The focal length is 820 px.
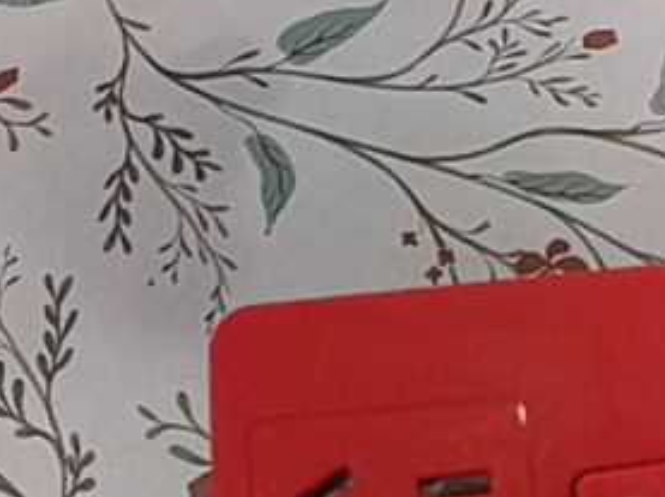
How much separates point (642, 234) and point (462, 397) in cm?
11.3

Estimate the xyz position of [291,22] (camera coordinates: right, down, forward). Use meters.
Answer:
(-0.012, -0.061, 0.218)

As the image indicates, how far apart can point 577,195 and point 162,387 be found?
107 millimetres

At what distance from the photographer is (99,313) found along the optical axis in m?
0.195

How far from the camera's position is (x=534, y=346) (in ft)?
0.288

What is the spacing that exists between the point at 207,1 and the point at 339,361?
0.162m

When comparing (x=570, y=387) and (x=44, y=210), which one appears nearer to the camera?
(x=570, y=387)

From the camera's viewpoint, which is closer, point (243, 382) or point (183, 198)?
point (243, 382)

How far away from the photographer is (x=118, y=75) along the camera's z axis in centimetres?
22.0

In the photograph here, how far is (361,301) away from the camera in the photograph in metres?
0.093

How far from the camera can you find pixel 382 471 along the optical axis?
0.085 meters

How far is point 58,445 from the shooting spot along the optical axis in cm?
18.5

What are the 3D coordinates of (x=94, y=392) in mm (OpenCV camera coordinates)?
(-57, 33, 188)

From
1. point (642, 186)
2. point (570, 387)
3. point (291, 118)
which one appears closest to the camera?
point (570, 387)

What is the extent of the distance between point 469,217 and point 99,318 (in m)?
0.092

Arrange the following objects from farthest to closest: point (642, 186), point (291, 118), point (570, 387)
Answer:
point (291, 118)
point (642, 186)
point (570, 387)

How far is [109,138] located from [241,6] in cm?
5.1

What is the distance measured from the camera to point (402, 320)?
91 mm

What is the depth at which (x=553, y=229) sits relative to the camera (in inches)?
7.31

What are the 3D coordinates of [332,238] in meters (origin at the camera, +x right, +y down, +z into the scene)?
(0.000, -0.002, 0.193)

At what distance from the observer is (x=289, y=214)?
19.7 cm

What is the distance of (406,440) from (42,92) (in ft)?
0.578

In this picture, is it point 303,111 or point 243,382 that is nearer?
point 243,382
